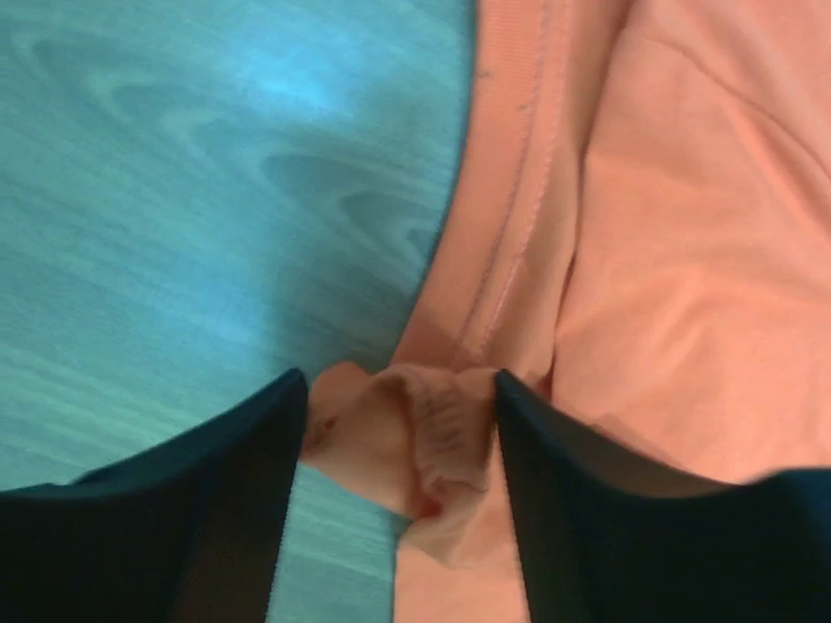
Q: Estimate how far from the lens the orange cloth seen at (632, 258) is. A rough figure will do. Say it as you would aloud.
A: seventeen centimetres
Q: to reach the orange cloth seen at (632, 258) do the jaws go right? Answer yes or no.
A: yes
